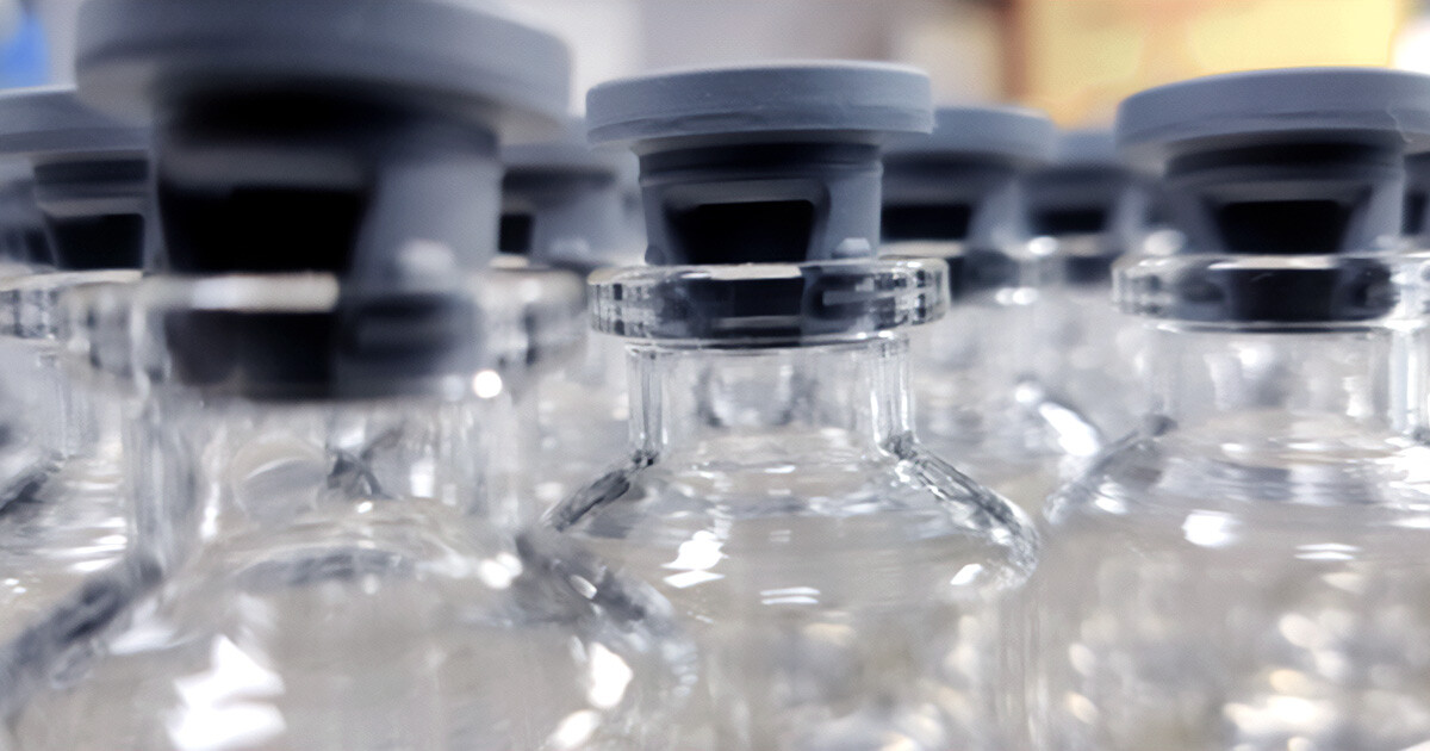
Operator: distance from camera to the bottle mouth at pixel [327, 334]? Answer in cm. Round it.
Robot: about 7 centimeters
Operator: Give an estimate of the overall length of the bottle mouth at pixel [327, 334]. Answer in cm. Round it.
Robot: about 2 centimeters
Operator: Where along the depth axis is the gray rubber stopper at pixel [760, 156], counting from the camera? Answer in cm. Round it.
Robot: about 8 centimeters
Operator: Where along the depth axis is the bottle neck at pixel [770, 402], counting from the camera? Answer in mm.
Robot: about 99 millimeters
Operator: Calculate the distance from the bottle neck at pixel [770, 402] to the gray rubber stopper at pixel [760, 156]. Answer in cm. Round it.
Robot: about 2 centimeters
